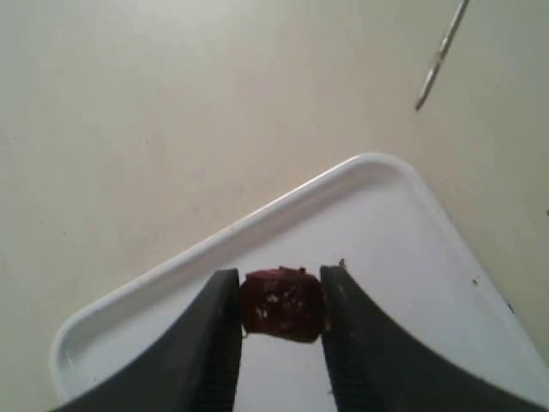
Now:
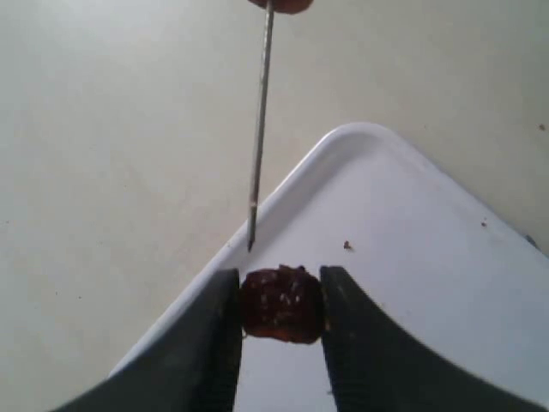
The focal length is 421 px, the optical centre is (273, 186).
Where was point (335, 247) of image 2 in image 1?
[332, 260]
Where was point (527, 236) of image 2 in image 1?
[508, 304]
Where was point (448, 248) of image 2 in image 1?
[434, 293]
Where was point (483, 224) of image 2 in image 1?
[474, 281]
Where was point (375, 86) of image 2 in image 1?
[410, 127]
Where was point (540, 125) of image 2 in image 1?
out of view
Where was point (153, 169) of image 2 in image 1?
[178, 136]
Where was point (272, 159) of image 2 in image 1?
[295, 162]
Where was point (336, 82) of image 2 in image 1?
[376, 113]
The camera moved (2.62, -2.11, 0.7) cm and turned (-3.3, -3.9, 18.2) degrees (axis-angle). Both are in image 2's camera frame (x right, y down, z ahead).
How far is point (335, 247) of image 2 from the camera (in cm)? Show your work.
Match in image 1: (332, 260)
Lens distortion: small
Corrected for the turn = (332, 260) rotated by (3.3, 3.9, -18.2) degrees = (377, 210)
Disparity in x = 377 - 335 = 42 px
Pixels from centre = 377 - 273 = 104 px
Depth = (focal length * move right - pixels from centre * move ahead) / disparity = (421 * 2.62 - 104 * 0.7) / 42 = (1103.02 - 72.8) / 42 = 1030.22 / 42 = 24.5 cm
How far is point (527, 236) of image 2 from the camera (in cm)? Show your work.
Match in image 1: (508, 304)
Lens distortion: small
Corrected for the turn = (508, 304) rotated by (3.3, 3.9, -18.2) degrees = (567, 197)
Disparity in x = 567 - 527 = 40 px
Pixels from centre = 567 - 273 = 294 px
Depth = (focal length * move right - pixels from centre * move ahead) / disparity = (421 * 2.62 - 294 * 0.7) / 40 = (1103.02 - 205.8) / 40 = 897.22 / 40 = 22.4 cm
